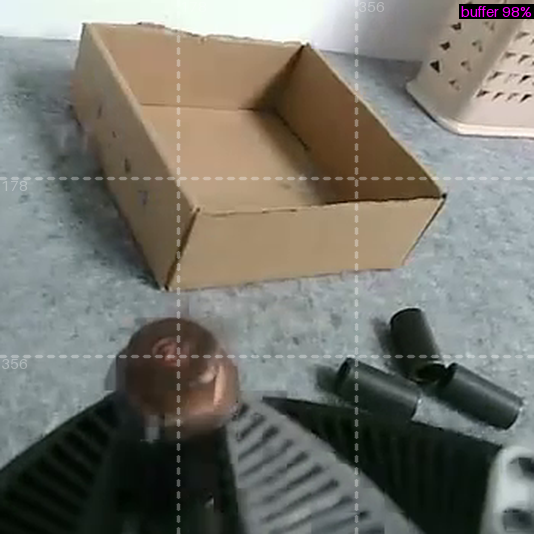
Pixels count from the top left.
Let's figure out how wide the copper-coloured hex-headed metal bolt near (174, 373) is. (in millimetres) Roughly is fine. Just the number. 20
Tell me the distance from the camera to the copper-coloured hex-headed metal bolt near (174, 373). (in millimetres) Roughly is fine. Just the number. 103
